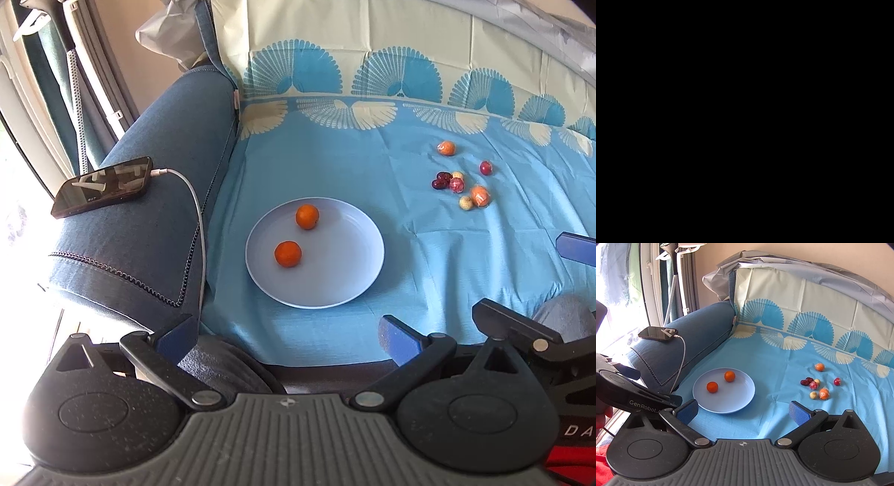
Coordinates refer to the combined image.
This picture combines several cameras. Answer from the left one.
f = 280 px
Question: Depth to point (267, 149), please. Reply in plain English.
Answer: Depth: 59.4 cm.

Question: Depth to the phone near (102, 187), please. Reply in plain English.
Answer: Depth: 30.7 cm.

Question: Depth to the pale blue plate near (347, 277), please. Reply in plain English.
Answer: Depth: 38.1 cm.

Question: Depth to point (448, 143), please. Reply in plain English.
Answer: Depth: 51.7 cm.

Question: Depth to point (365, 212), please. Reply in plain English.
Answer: Depth: 46.2 cm.

